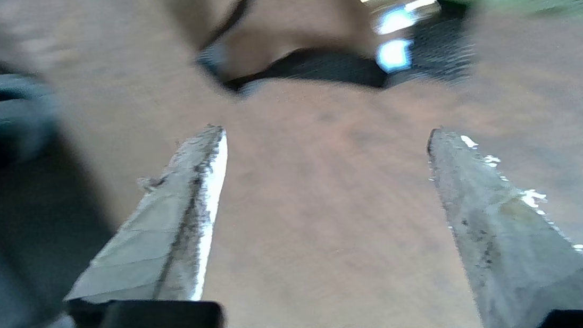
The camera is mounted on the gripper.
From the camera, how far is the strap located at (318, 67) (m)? 0.275 m
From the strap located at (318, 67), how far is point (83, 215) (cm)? 34.5 cm
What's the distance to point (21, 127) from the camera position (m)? 0.432 m
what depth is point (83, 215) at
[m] 0.424 m
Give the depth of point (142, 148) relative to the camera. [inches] 16.8 in
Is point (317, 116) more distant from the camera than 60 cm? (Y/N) N
